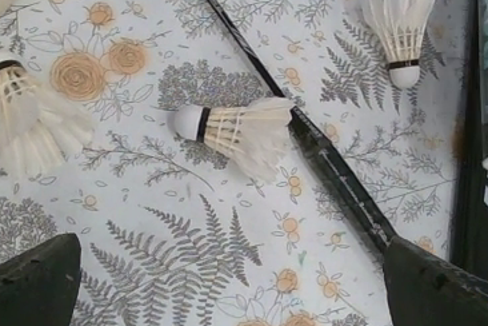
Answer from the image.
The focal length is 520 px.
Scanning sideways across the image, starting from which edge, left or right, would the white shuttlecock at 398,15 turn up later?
left
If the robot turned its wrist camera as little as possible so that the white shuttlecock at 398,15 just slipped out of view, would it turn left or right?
left
